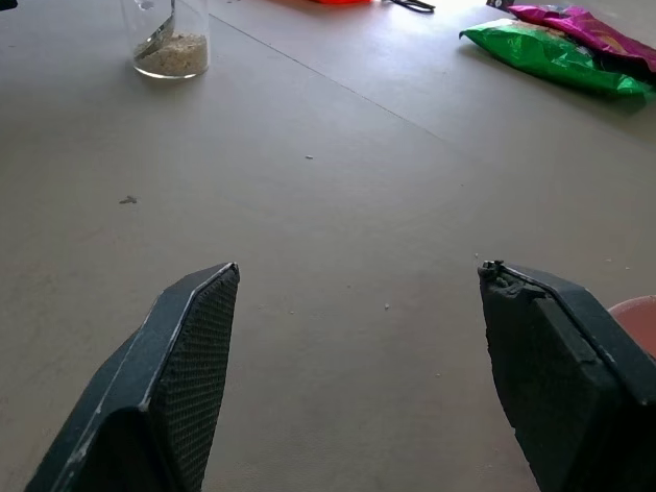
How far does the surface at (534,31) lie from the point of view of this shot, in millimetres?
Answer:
~417 millimetres.
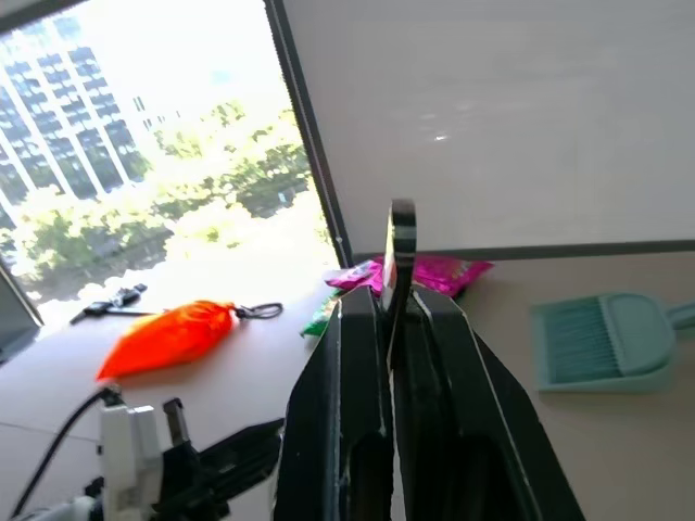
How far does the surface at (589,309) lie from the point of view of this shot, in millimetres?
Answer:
~447 millimetres.
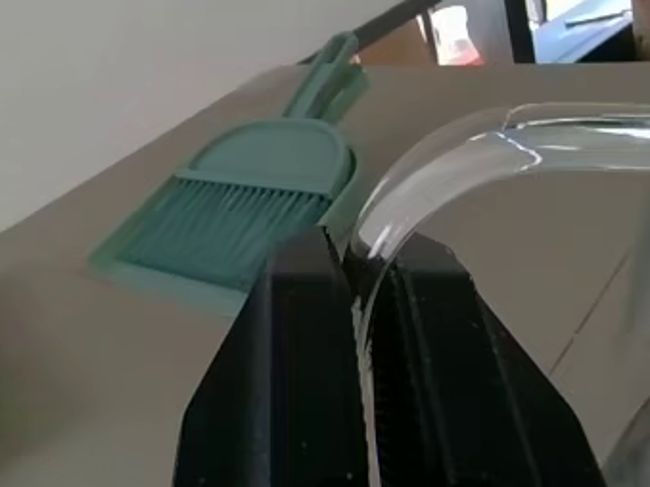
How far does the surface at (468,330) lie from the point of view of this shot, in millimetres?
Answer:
~74 millimetres.
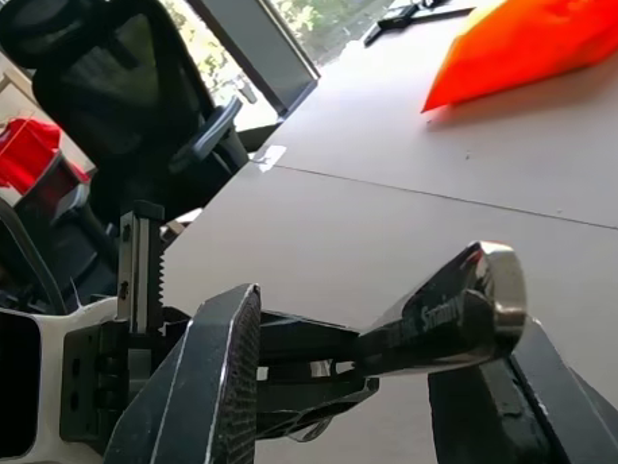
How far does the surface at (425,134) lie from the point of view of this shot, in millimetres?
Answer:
~484 millimetres.
